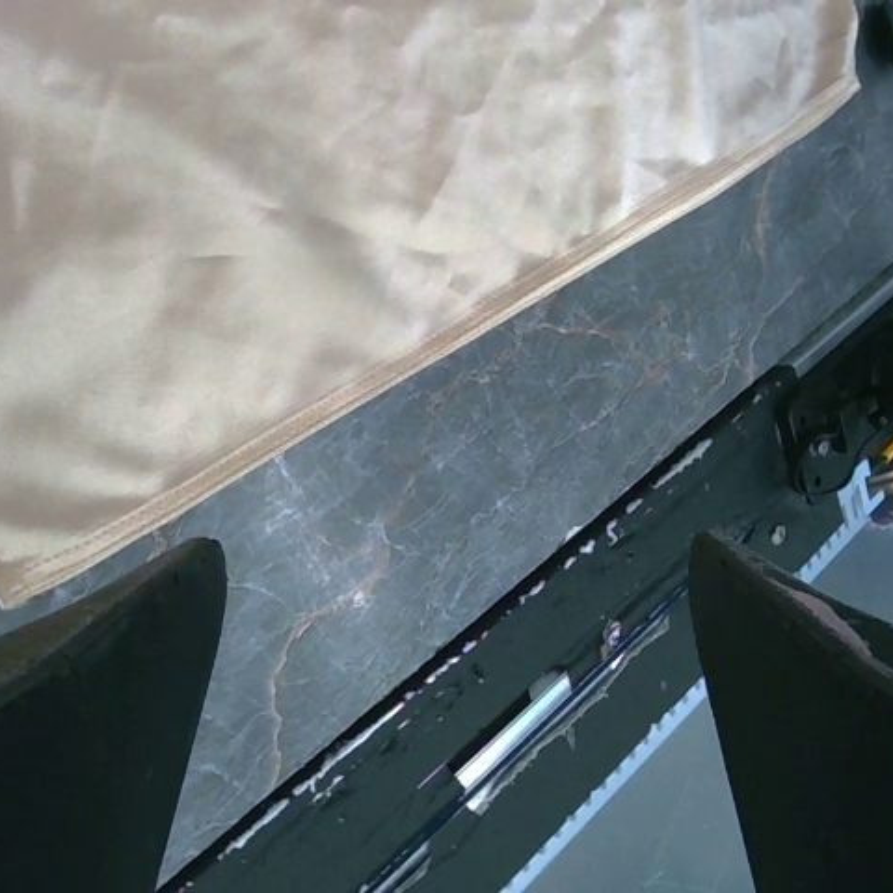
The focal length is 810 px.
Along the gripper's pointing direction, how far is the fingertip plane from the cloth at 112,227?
Around 12.7 cm.
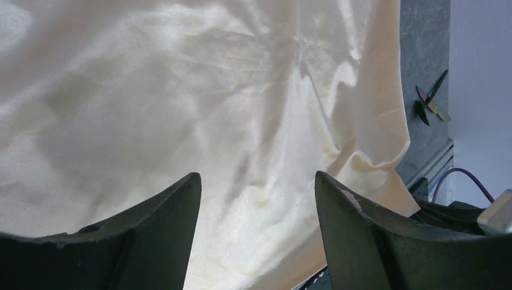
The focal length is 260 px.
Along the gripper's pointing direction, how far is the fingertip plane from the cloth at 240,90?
Around 9.7 cm.
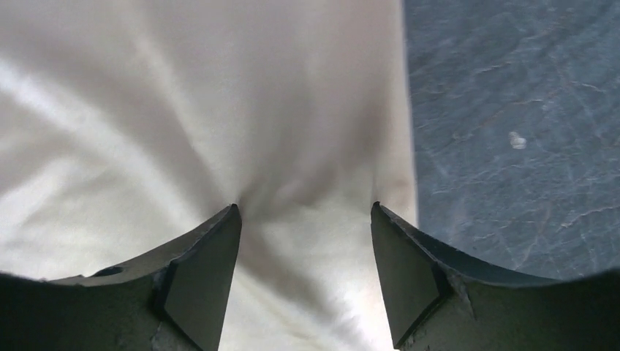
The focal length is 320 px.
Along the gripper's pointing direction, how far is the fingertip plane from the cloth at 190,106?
Around 3.5 cm.
